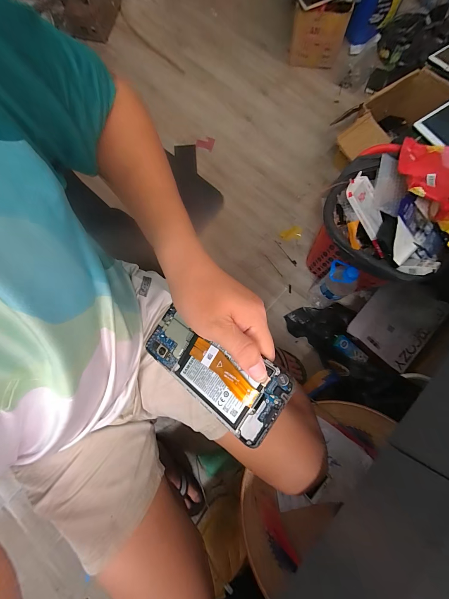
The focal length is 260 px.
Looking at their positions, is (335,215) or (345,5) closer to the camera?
(335,215)

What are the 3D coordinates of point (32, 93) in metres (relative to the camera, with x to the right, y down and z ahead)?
(-0.122, -0.131, 0.164)

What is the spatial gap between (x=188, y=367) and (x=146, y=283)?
8.86 inches

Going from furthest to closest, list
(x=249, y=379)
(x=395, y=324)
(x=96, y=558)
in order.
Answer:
1. (x=395, y=324)
2. (x=96, y=558)
3. (x=249, y=379)

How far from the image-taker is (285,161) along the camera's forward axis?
106.6 cm

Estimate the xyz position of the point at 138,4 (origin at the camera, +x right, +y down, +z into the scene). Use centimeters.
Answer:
(-41.6, -142.4, 124.6)

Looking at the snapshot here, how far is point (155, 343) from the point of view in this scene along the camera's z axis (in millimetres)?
293

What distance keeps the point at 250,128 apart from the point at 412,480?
122.9cm

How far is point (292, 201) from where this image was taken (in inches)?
40.65

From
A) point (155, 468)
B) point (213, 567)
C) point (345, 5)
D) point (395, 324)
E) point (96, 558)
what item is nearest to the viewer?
point (96, 558)

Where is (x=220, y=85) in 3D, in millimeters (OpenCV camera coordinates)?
(-16, -985, 1187)

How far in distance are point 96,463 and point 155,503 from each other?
0.168 m

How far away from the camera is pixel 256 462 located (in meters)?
0.432

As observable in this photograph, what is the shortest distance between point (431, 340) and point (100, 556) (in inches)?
39.00

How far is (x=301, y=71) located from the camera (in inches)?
44.69

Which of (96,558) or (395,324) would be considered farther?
(395,324)

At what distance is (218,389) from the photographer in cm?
24.9

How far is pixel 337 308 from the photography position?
0.926m

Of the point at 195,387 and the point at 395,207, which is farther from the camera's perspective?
the point at 395,207

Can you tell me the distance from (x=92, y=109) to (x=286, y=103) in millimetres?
1141

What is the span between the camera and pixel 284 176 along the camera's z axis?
1.053 meters

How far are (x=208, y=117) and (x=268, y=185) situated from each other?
1.456ft

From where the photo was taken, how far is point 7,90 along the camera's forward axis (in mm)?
146
